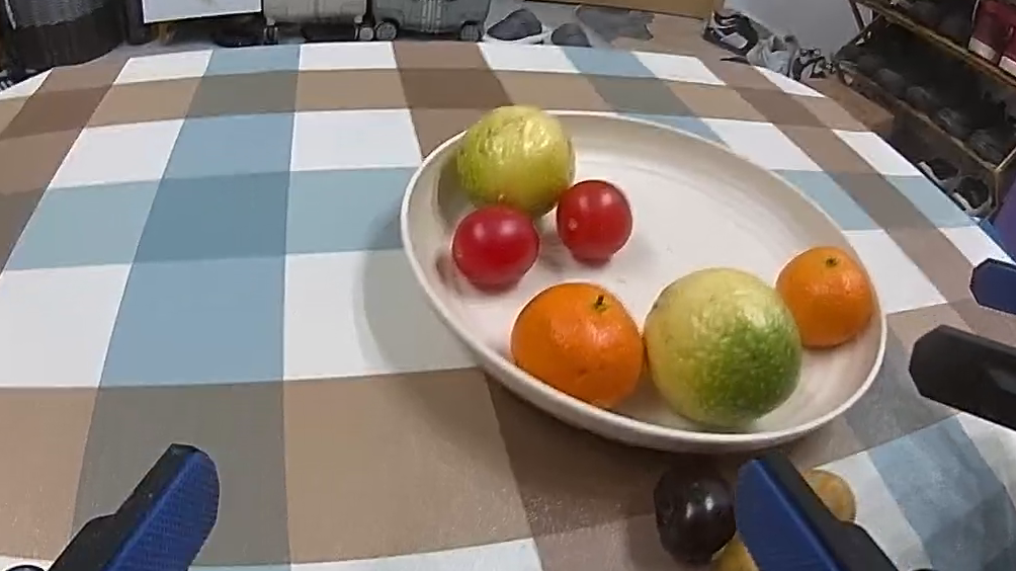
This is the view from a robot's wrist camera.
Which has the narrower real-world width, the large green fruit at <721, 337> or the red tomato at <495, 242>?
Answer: the red tomato
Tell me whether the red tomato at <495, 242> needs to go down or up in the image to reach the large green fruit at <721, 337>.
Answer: down
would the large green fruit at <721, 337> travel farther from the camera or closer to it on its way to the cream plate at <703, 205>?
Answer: farther
